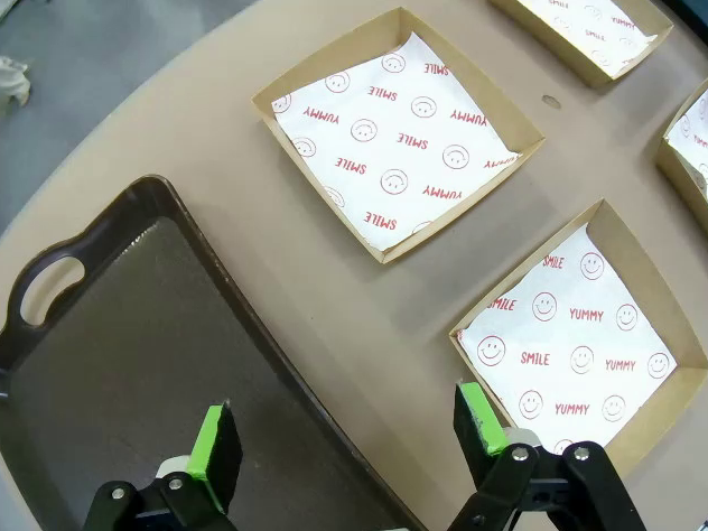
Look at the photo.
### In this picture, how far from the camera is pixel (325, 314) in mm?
The camera is separated from pixel (325, 314) by 247mm.

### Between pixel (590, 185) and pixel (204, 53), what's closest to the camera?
Measured from the camera, the closer of pixel (590, 185) and pixel (204, 53) is pixel (590, 185).

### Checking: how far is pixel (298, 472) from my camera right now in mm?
The camera is separated from pixel (298, 472) by 227mm.

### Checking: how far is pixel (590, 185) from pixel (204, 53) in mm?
The segment joining pixel (590, 185) and pixel (204, 53) has a length of 320mm.

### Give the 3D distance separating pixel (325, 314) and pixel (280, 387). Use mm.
distance from pixel (325, 314) to pixel (280, 387) is roughly 53mm

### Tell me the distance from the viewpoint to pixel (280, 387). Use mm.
The estimated depth of pixel (280, 387) from the camera is 238mm.

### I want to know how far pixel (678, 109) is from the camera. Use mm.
The distance between the camera and pixel (678, 109) comes out to 249mm.

